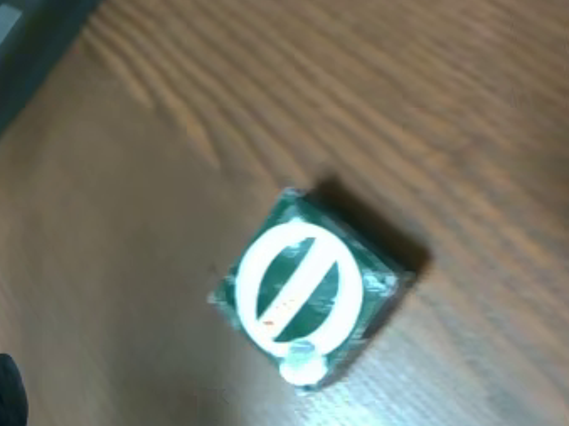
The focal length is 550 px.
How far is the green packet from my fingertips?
13 centimetres
